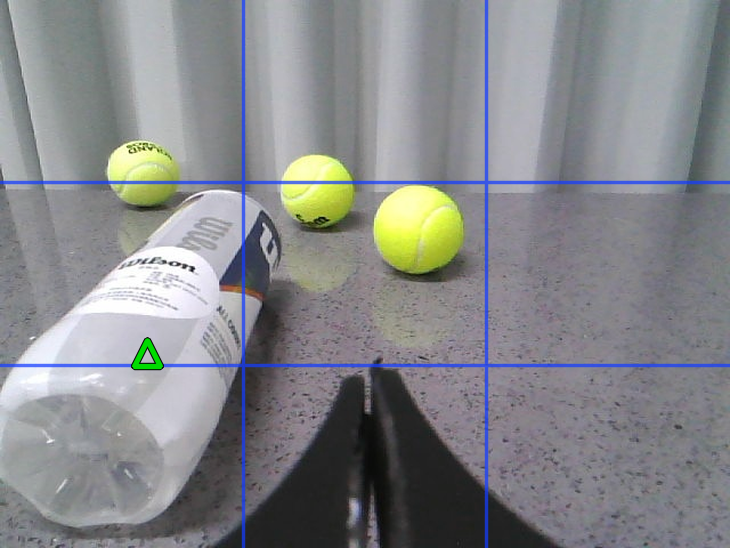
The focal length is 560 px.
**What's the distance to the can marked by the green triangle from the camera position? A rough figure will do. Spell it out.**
Twenty centimetres.

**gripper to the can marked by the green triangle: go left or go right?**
Left.

